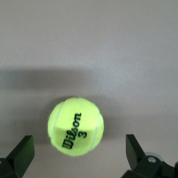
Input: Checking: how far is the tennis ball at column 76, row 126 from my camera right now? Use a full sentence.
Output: The depth of the tennis ball at column 76, row 126 is 6 inches.
